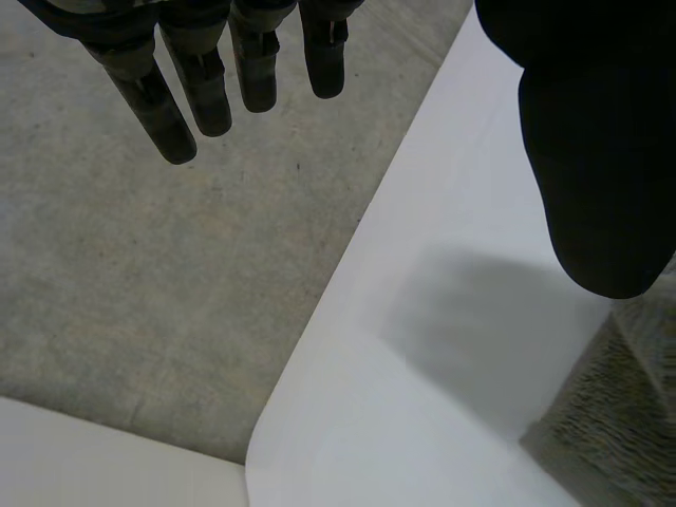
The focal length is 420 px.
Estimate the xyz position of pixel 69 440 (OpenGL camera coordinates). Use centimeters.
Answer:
(-26.8, -18.3, -40.8)

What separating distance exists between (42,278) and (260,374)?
258 millimetres

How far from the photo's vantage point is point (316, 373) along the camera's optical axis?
439mm

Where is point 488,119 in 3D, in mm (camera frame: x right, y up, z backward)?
(142, 130, -391)

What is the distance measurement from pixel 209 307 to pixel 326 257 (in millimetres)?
152

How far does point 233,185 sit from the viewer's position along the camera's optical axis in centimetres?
47.1

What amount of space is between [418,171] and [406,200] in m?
0.035

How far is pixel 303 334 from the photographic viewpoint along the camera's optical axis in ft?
1.669

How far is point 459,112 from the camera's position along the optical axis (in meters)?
0.438

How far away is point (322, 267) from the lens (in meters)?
0.519

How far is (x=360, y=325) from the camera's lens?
408 mm

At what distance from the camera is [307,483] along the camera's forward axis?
36.2 centimetres

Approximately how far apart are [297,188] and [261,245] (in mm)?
80

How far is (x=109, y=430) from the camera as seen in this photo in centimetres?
44.9

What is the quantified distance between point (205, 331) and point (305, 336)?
0.118 m

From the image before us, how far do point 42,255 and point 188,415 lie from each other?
0.784ft

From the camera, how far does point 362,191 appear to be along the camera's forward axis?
519 mm

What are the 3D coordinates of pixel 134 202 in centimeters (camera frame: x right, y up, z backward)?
(-21.8, 5.8, -44.0)
